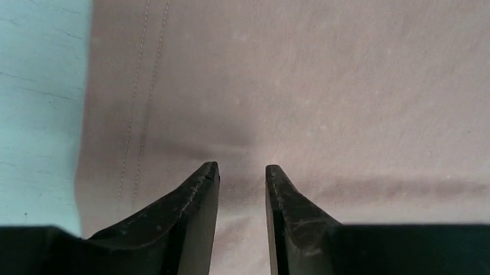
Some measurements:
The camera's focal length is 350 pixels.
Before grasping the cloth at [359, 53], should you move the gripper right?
Yes.
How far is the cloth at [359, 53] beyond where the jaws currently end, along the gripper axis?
Approx. 3.8cm.
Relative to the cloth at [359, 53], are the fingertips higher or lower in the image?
Lower.
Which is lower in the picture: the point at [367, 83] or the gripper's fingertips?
The gripper's fingertips.
